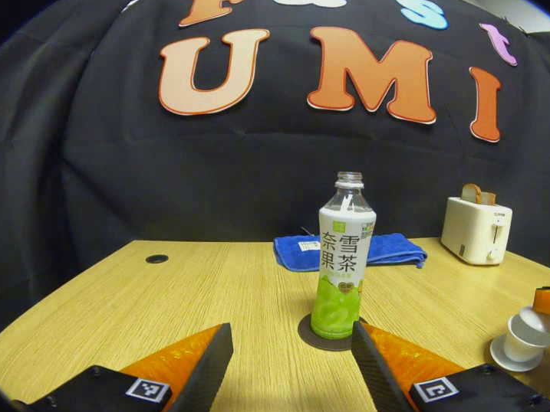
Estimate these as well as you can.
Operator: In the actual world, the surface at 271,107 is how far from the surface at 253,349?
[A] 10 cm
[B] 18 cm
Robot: [B]
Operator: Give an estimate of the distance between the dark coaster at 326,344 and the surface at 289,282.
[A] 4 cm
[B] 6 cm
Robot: [B]
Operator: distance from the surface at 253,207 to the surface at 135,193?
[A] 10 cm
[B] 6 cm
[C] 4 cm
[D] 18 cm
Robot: [A]
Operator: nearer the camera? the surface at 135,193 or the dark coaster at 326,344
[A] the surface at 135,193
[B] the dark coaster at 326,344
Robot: [B]
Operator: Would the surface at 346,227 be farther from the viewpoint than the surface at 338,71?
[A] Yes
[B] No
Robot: [B]
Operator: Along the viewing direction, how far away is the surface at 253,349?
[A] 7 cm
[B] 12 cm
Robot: [A]
